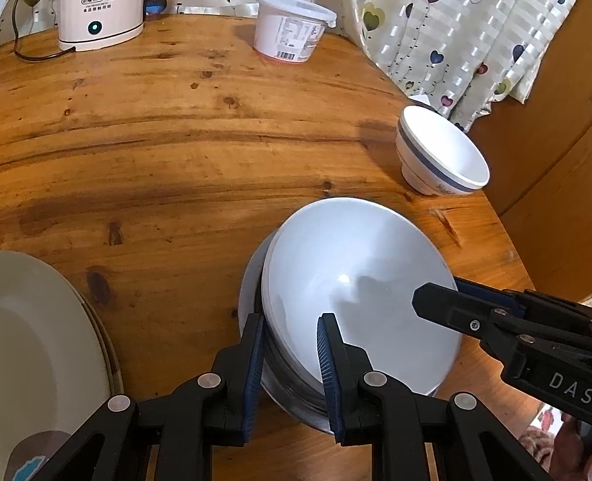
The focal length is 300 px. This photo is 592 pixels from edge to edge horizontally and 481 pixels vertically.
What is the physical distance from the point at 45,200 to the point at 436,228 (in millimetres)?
349

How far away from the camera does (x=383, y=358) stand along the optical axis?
0.511ft

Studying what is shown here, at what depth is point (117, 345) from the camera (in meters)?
0.139

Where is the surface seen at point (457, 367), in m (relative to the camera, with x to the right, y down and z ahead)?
(0.131, 0.101, 0.199)

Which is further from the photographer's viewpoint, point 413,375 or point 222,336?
point 222,336

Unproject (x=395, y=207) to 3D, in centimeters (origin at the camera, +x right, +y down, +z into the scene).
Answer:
(9.4, -3.2, 27.2)

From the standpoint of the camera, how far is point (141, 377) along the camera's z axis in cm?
13.5

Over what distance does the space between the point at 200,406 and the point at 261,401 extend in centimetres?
9.6

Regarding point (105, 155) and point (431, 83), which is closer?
point (105, 155)

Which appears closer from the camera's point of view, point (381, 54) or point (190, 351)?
point (190, 351)

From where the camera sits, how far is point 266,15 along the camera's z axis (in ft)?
1.052

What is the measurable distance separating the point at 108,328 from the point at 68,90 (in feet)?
0.917

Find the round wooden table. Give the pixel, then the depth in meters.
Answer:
(145, 155), 0.214 meters

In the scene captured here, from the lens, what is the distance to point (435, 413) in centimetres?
6.6

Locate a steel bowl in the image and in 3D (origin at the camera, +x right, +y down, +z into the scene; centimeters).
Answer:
(290, 400), at (-0.2, 6.7, 11.2)

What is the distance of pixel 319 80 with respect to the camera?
0.375 m

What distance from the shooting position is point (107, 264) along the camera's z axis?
160 mm

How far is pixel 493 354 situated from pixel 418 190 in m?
0.223

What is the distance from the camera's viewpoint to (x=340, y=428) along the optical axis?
66 mm
